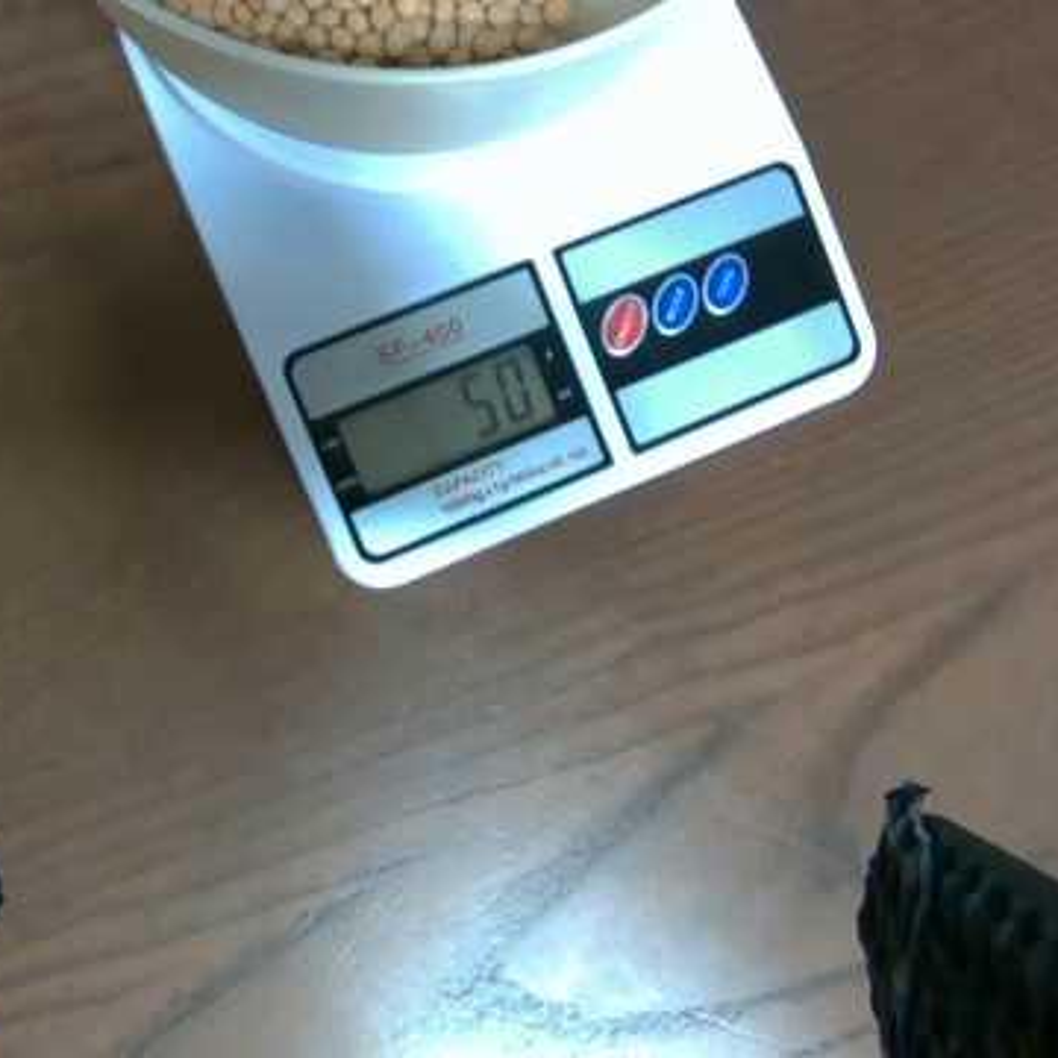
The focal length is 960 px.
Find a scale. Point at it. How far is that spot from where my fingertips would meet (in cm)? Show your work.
Where the fingertips would meet: at (423, 868), depth: about 9.5 cm
Scale: at (548, 307), depth: about 23.7 cm
Forward = object depth - fingertip depth = 23.7 - 9.5 = 14.2 cm
Right of the fingertips: about 3.0 cm
Down from the fingertips: about -8.9 cm
Total distance = sqrt(forward^2 + right^2 + down^2) = sqrt(14.2^2 + 3.0^2 + (-8.9)^2) = 17.0 cm
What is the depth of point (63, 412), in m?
0.247
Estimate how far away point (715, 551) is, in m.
0.253
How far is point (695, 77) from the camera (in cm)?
24.2
